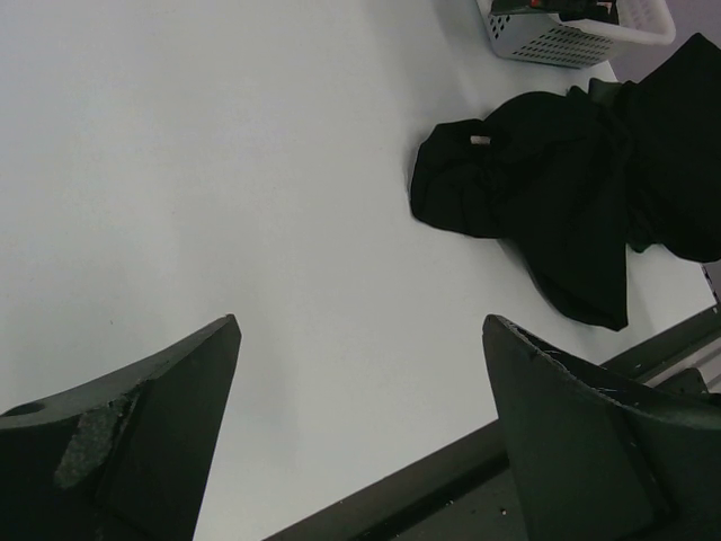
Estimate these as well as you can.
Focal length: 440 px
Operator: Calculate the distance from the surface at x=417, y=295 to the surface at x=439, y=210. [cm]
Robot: 9.2 cm.
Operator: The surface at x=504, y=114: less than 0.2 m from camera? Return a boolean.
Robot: False
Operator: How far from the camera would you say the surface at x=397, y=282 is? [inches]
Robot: 15.8 in.
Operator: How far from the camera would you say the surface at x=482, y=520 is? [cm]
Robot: 37.0 cm.
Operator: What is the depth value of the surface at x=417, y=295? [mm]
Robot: 408 mm.
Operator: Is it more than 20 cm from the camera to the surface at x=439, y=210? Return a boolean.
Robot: True
